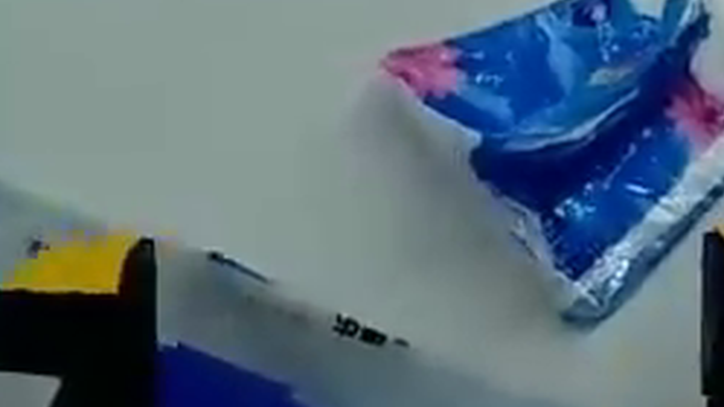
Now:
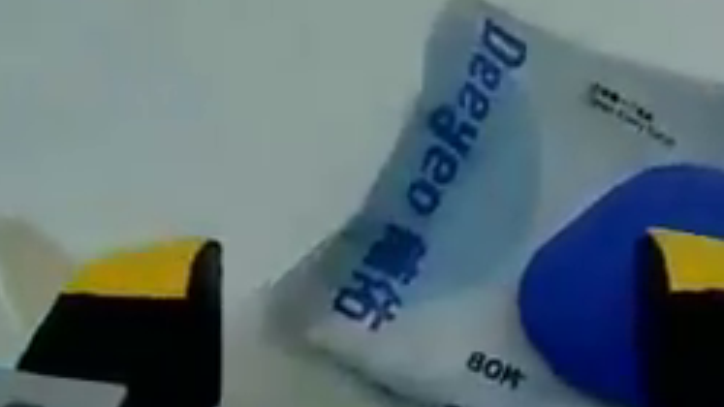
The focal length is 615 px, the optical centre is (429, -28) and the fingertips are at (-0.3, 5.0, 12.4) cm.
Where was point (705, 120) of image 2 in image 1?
[177, 292]
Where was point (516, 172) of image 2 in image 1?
out of view
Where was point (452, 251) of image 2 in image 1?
out of view
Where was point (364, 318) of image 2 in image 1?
out of view
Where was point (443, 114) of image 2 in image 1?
out of view
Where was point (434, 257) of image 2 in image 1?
out of view
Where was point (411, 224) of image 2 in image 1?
out of view
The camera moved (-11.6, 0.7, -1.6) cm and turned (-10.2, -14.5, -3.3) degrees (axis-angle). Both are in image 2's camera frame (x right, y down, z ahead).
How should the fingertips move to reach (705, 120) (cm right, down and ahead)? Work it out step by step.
Same point in image 1: (177, 292)
Lens distortion: too large to triangulate
Estimated depth ≈ 16.7 cm
Right of the camera ≈ 8.2 cm
Down from the camera ≈ 4.4 cm
Offset = (right, down, depth) − fingertips = (8.2, 4.4, 16.7) − (-0.3, 5.0, 12.4) = (8.5, -0.6, 4.3) cm
Would closing now pinch that exact spot? no
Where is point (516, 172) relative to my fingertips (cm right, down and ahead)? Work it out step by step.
Same point in image 1: out of view, so can't triangulate
Estimated depth ≈ 15.6 cm
Right of the camera ≈ 2.3 cm
Down from the camera ≈ 5.3 cm
Offset = (right, down, depth) − fingertips = (2.3, 5.3, 15.6) − (-0.3, 5.0, 12.4) = (2.6, 0.3, 3.2) cm
Would closing now pinch that exact spot? no
